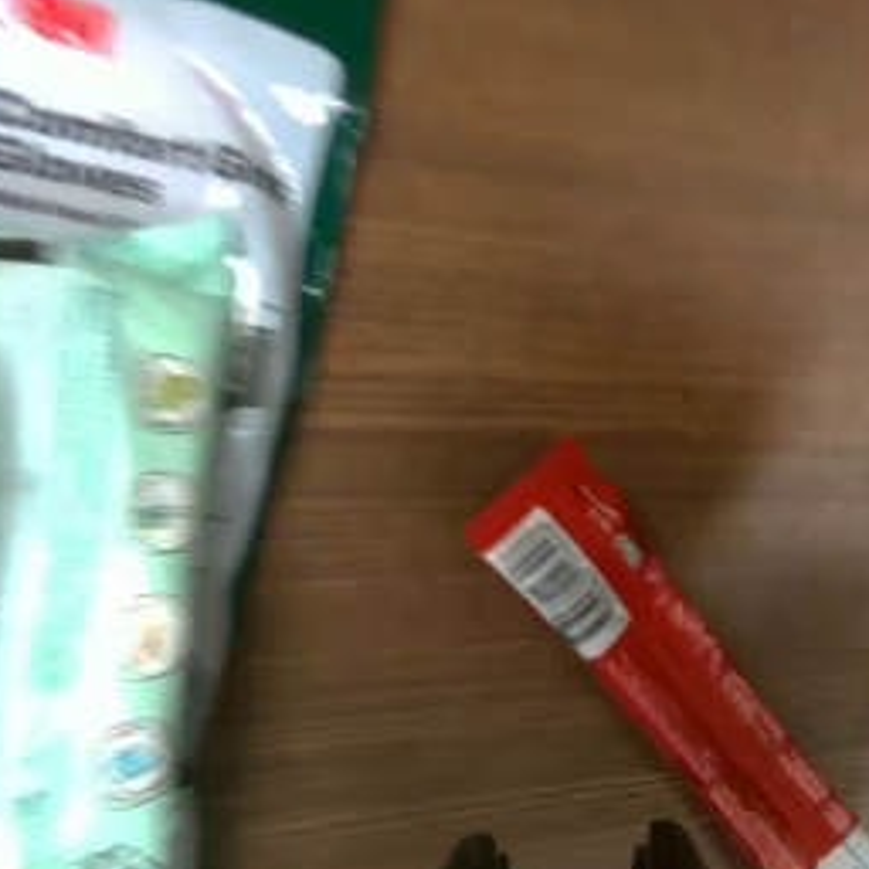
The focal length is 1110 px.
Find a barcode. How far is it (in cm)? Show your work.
Pixel: (541, 561)
Endpoints: (514, 532), (617, 636)
Size in the image = √((617 − 514)² + (636 − 532)²) = 146 px
True size ≈ 3.2 cm
Depth = focal length × true size ÷ size in the image = 1110 × 3.2 ÷ 146 = 24.3 cm
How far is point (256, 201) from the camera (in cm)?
19.2
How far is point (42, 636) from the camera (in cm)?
16.0
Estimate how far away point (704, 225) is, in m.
0.249
